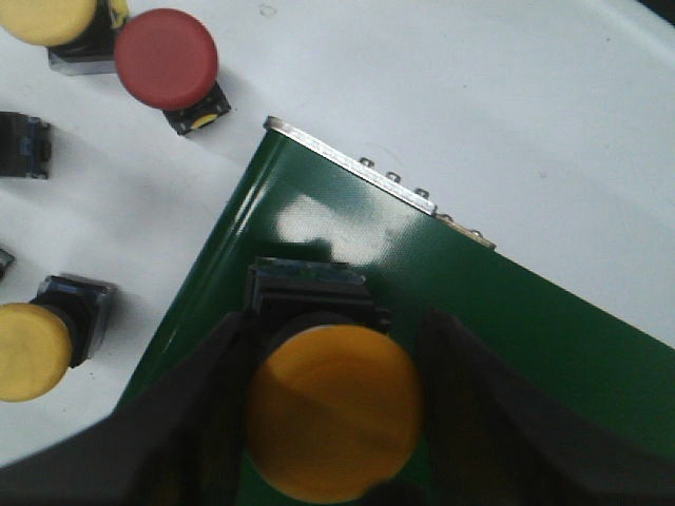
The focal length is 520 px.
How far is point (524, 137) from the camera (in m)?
0.30
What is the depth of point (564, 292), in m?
0.23
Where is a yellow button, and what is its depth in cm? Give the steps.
Location: (36, 348)
Endpoints: (35, 306), (35, 396)
Size in pixels = 396 - 306 = 90 px
Real size ≈ 3.4 cm
Distance = focal length · real size / size in pixels = 520 · 3.4 / 90 = 19.6 cm
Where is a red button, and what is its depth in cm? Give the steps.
Location: (165, 50)
Endpoints: (115, 59), (217, 59)
Size in pixels = 217 - 115 = 102 px
Real size ≈ 3.8 cm
Distance = focal length · real size / size in pixels = 520 · 3.8 / 102 = 19.4 cm
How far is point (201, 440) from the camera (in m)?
0.08
